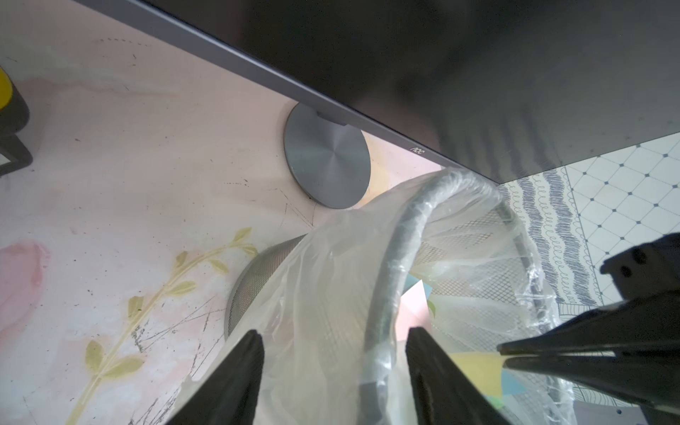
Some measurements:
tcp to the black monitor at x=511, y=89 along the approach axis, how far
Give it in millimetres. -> Estimated 167 mm.
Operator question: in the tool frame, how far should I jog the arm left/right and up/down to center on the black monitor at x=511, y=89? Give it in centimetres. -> Move the gripper 15 cm right and 8 cm up.
